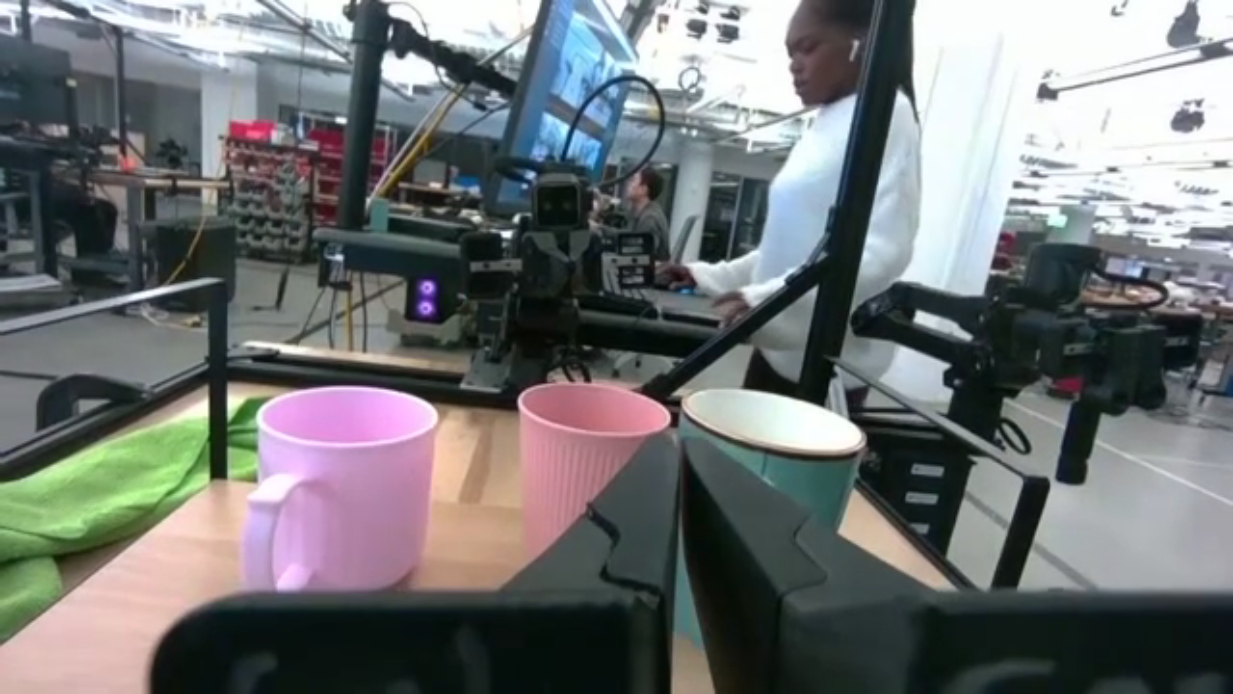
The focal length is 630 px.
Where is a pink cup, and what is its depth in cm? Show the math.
Pixel: (336, 527)
Opposite edges: (261, 484), (430, 498)
Apparent span = √((430 - 261)² + (498 - 484)²) = 170 px
Real span ≈ 8.6 cm
Distance = focal length × real span / apparent span = 630 × 8.6 / 170 = 31.9 cm
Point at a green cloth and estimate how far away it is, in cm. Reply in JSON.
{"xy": [101, 498], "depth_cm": 50.1}
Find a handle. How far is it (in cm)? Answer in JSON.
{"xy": [280, 484], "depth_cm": 29.2}
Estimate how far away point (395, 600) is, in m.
0.035
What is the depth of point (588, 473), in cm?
32.3
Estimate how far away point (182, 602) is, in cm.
35.0
